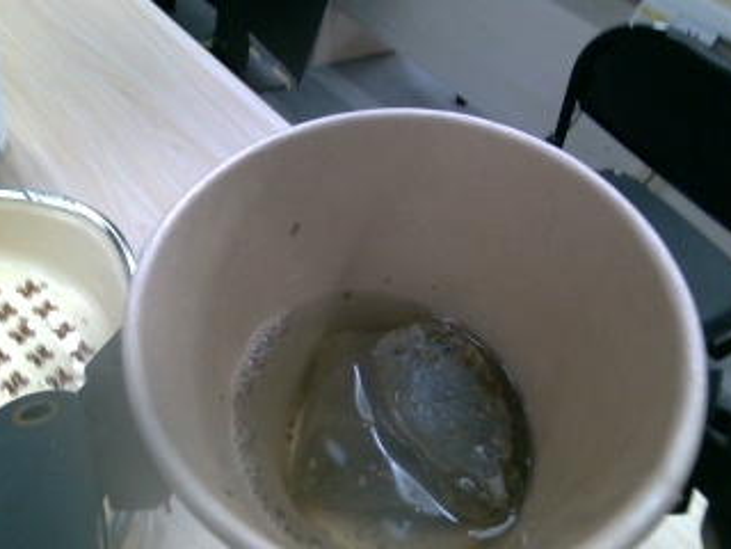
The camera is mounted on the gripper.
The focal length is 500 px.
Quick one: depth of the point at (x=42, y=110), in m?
About 0.379 m.
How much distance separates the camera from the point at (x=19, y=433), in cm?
About 5.8 cm.
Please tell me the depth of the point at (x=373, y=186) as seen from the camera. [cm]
About 11.5 cm.
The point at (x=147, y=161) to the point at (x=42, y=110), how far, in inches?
About 3.9 in.
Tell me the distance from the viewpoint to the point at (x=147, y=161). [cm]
About 37.6 cm.
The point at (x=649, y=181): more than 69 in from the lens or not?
Nope.
